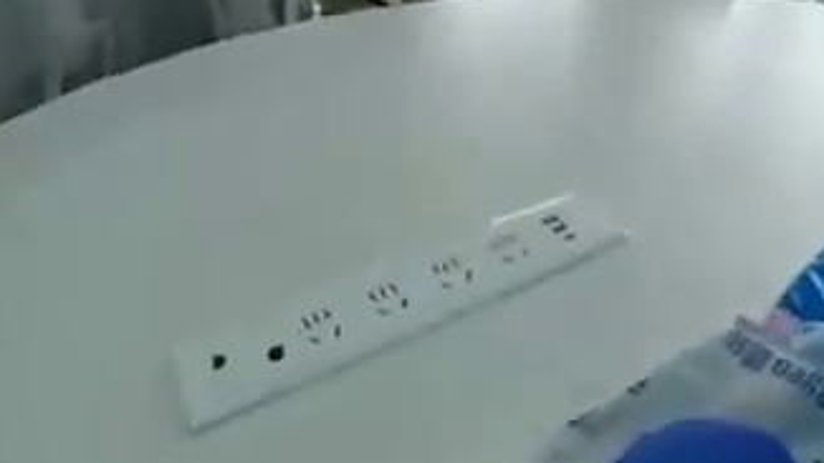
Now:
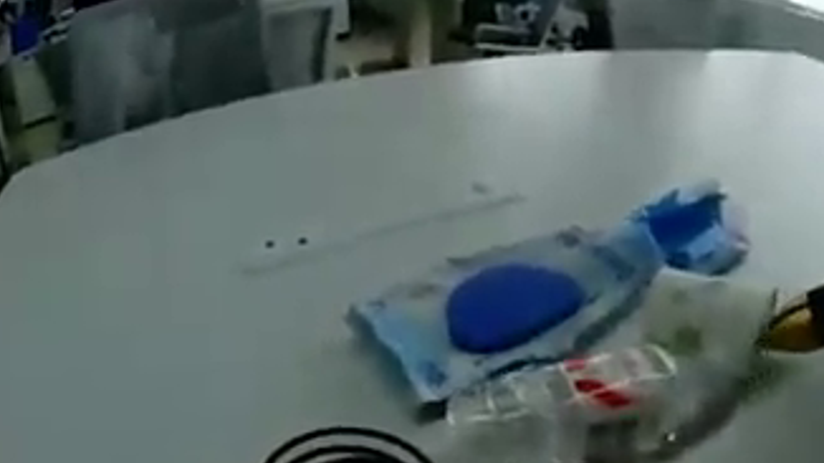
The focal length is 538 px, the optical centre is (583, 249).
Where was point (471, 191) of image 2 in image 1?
[545, 233]
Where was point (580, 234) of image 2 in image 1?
[753, 335]
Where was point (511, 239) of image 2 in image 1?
[645, 344]
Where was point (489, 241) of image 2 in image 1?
[609, 352]
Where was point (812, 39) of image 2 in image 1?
out of view
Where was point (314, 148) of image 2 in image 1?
[274, 139]
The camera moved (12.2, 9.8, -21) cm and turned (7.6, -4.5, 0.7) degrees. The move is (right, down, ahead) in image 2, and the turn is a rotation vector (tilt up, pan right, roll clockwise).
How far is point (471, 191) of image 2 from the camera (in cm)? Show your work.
Same point in image 1: (545, 233)
Lens distortion: small
Corrected for the turn = (545, 233) rotated by (-7.6, 4.5, -0.7) degrees = (588, 305)
Disparity in x = 588 − 471 = 117 px
Pixels from centre = 588 − 583 = 5 px
Depth = (focal length × move right − pixels from centre × move ahead) / disparity = (538 × 12.2 − 5 × (-21)) / 117 = (6563.6 − (-105)) / 117 = 6668.6 / 117 = 57.0 cm
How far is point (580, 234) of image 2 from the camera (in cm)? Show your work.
Same point in image 1: (753, 335)
Lens distortion: too large to triangulate
Depth by eye ≈ 47.9 cm
